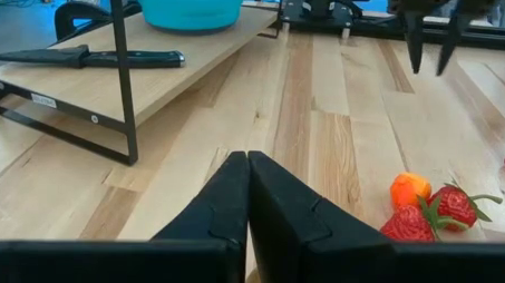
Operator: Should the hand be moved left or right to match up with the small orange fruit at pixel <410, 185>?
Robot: Right
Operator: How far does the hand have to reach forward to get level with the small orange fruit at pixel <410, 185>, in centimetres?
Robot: 14.4 cm
